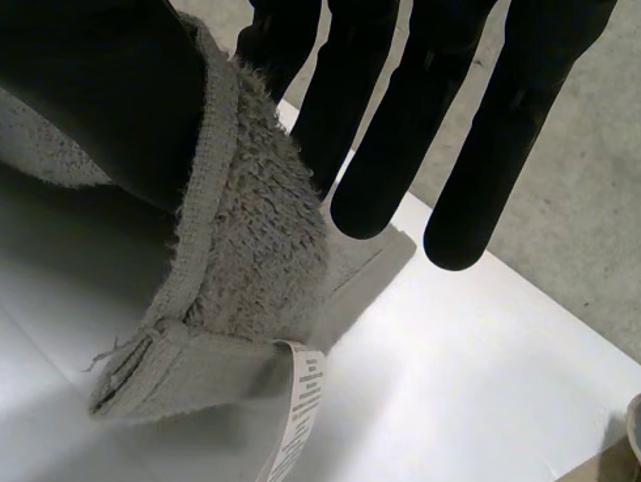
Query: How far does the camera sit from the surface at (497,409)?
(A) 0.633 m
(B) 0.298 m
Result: B
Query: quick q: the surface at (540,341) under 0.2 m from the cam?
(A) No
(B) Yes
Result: A
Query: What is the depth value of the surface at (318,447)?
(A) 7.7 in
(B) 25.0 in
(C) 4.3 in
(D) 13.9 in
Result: A
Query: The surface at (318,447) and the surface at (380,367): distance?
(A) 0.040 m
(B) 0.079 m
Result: B
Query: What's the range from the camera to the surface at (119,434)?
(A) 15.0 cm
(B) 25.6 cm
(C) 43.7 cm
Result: A
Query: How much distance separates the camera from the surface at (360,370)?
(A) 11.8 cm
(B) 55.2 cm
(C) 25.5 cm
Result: C
